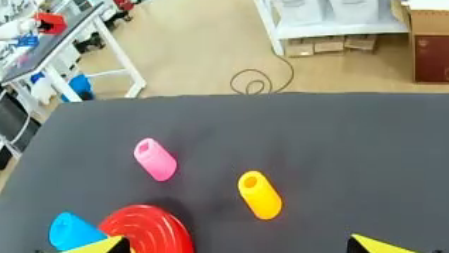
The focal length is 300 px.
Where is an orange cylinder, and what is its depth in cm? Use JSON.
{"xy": [254, 187], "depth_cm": 29.0}
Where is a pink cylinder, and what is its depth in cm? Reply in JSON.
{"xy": [154, 159], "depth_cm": 39.0}
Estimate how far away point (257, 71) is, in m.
1.791
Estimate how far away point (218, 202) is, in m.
0.357
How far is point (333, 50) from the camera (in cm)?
163.6
